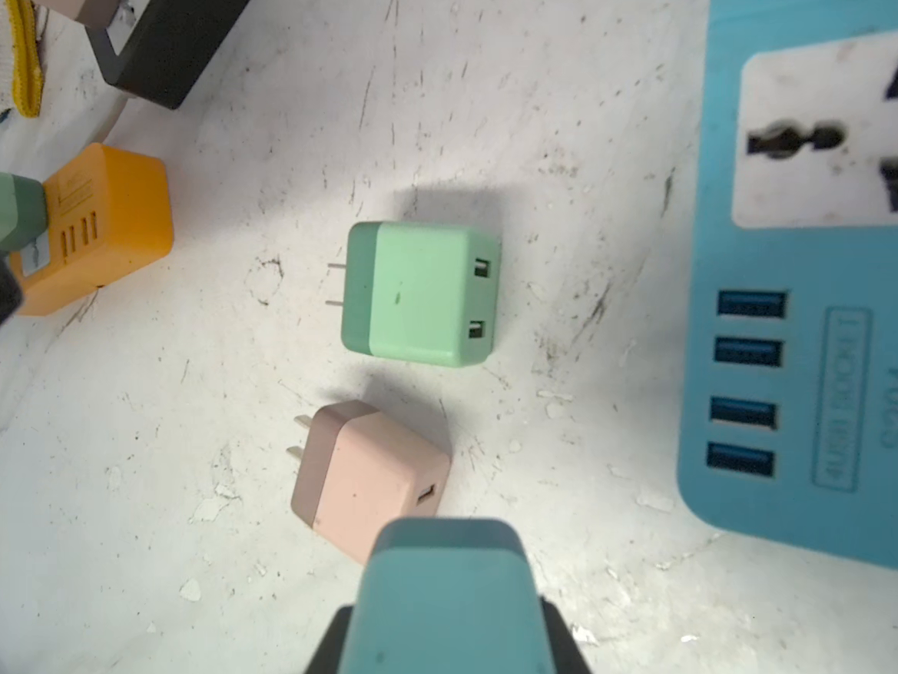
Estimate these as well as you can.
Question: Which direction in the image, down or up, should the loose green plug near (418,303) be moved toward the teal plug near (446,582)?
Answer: Down.

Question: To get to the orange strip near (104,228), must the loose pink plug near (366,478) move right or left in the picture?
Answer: Left.

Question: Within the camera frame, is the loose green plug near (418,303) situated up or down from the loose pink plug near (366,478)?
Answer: Up.

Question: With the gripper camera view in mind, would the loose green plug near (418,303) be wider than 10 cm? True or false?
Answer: False.

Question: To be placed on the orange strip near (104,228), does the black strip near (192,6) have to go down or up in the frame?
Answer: Down.

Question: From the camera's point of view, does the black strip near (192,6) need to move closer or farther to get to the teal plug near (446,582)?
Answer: Closer.

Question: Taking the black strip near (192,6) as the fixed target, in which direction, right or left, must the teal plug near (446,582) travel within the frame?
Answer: Left.

